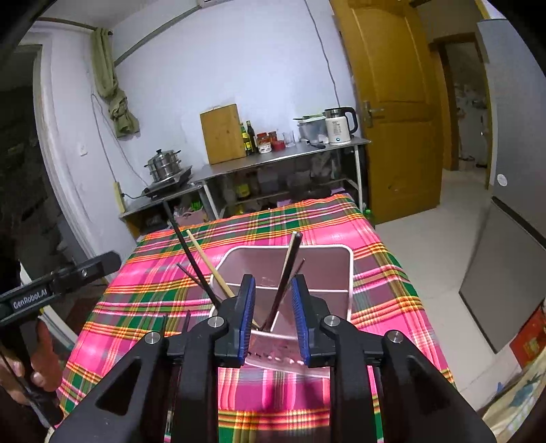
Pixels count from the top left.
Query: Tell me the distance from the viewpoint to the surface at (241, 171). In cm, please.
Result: 155.3 cm
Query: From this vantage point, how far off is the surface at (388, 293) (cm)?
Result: 27.9 cm
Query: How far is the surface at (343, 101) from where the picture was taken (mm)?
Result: 1413 mm
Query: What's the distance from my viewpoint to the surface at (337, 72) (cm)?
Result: 128.7 cm
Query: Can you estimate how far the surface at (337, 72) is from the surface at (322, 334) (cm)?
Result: 185.5 cm
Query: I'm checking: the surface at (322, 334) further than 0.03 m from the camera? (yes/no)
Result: yes
